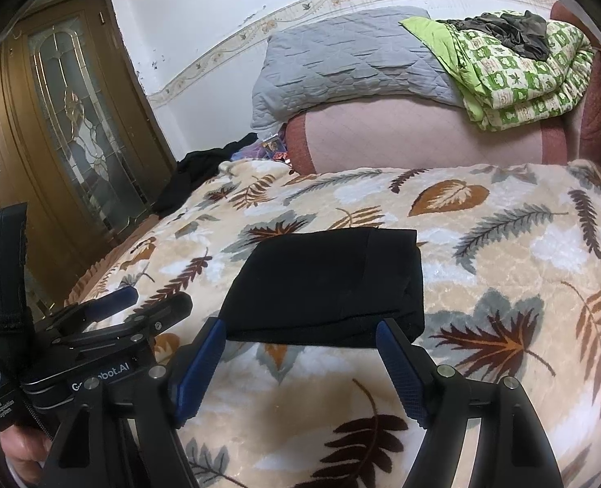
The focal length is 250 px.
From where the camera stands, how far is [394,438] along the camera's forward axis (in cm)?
13.9

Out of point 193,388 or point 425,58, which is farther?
point 425,58

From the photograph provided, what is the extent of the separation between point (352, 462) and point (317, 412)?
0.056 metres

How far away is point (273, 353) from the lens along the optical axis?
243 mm

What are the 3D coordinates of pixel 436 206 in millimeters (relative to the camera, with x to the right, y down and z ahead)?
(219, -63, 358)

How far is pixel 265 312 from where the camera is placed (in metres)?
0.249

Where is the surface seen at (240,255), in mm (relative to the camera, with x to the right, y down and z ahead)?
(-102, 19, 416)

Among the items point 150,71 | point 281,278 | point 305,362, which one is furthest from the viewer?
point 150,71

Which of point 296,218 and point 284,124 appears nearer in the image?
point 296,218

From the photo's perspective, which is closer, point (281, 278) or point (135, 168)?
point (281, 278)

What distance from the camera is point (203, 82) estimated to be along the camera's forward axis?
948mm

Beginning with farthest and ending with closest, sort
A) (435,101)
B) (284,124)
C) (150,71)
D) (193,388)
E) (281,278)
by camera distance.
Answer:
(150,71), (284,124), (435,101), (281,278), (193,388)

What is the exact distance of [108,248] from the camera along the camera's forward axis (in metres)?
0.976

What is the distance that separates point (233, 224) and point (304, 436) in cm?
44.3

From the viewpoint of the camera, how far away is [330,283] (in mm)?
246

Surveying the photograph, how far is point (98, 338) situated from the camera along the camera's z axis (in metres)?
0.093

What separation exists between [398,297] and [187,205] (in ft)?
2.417

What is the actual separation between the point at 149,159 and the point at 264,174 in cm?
86.5

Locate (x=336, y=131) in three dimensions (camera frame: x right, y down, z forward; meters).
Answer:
(0.091, -0.291, 0.594)

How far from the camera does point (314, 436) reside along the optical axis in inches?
6.25

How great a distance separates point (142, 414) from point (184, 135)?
1.463 metres

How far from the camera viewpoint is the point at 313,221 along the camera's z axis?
43.9cm

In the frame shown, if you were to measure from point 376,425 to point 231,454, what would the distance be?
130 mm
